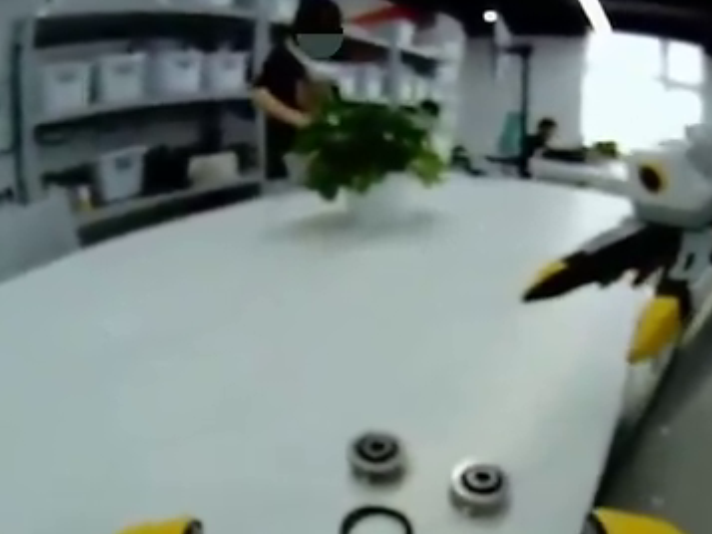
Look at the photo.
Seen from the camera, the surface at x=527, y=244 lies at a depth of 843 mm.
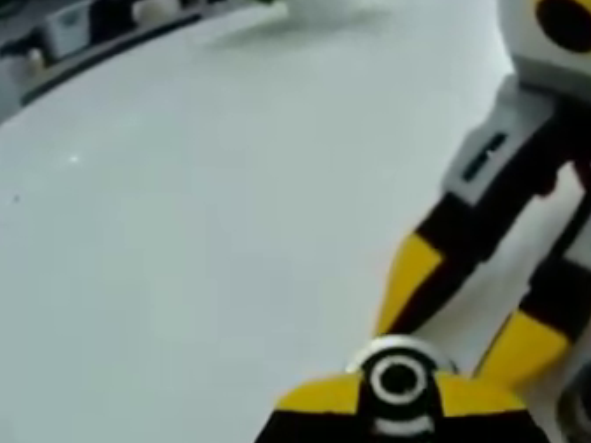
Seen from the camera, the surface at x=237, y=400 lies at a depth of 148 mm.
